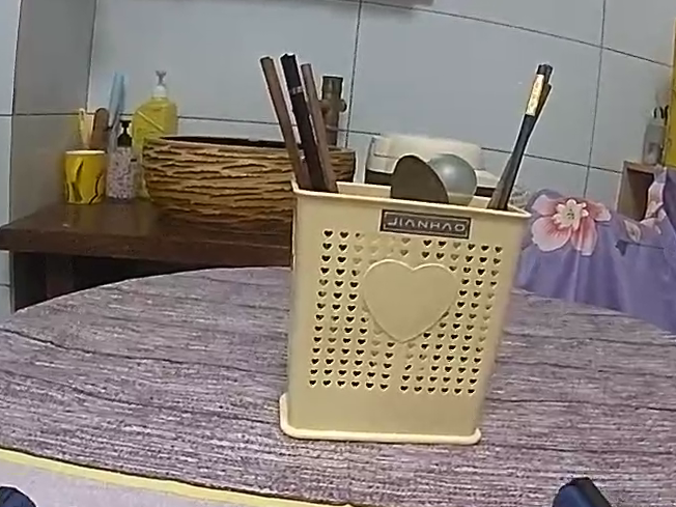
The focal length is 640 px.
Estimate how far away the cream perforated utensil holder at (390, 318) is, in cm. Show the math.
True size ≈ 13.3 cm
Edges: (290, 307), (504, 323)
Apparent size = √((504 - 290)² + (323 - 307)²) = 215 px
Distance = focal length · true size / apparent size = 640 · 13.3 / 215 = 39.6 cm
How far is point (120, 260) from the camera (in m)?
1.038
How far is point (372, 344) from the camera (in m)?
0.383
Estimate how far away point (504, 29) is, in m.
1.315
